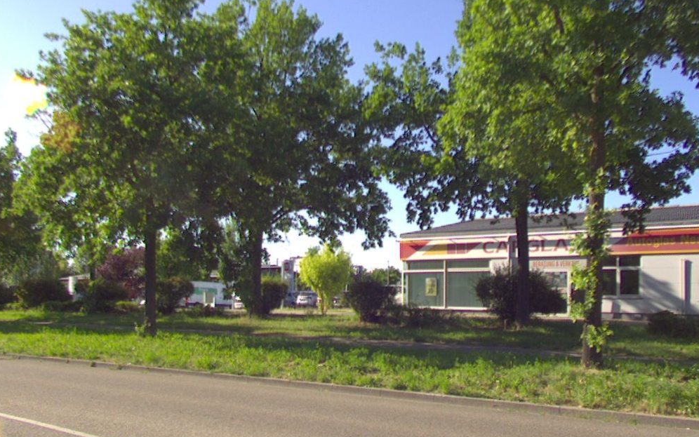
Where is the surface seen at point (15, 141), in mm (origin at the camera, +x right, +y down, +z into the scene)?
(-13510, -3018, 28167)

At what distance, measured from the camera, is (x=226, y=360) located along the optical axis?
15.1 metres

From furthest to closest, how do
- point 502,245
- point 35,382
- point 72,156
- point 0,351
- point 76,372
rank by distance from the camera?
point 502,245 → point 0,351 → point 72,156 → point 76,372 → point 35,382

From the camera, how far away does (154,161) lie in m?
19.9

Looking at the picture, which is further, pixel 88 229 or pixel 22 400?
pixel 88 229

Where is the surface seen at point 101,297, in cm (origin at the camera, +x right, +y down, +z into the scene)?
(-1366, 419, 3779)

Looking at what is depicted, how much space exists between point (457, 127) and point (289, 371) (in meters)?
5.56

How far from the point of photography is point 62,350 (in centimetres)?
1779

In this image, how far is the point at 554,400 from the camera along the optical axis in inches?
398

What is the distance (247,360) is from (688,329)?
12.2 meters

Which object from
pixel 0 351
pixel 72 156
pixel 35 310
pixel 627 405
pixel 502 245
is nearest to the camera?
pixel 627 405

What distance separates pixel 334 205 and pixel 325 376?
13.1 m

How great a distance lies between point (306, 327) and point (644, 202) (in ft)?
41.3

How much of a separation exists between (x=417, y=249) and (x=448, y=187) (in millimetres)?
15030

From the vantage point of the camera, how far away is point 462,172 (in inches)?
792

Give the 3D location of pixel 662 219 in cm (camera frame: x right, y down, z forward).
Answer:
(1336, 11, 3058)

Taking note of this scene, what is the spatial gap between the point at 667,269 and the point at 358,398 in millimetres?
22482

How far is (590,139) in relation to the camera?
12139 millimetres

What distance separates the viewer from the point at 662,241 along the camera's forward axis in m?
29.8

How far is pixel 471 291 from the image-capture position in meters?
22.5

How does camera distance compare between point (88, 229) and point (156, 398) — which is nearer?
point (156, 398)

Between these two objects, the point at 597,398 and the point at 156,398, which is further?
the point at 156,398

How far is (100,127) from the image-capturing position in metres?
16.9
